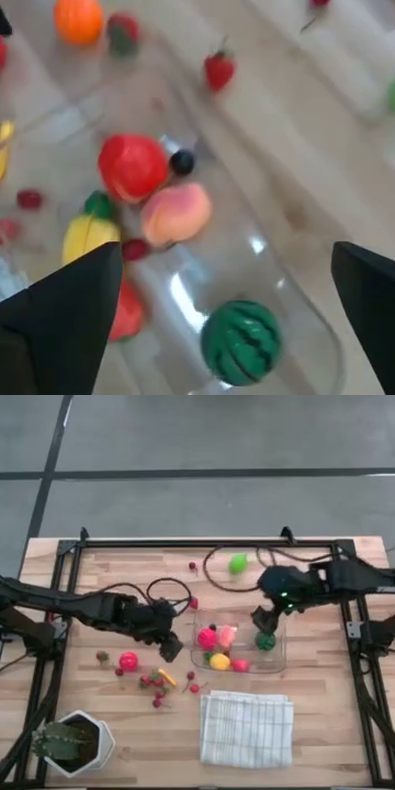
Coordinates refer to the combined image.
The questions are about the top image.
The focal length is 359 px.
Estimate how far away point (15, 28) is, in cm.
41.2
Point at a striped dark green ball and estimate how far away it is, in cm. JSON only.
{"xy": [240, 340], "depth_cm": 25.2}
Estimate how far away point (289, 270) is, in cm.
31.6
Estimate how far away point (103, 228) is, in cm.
30.6
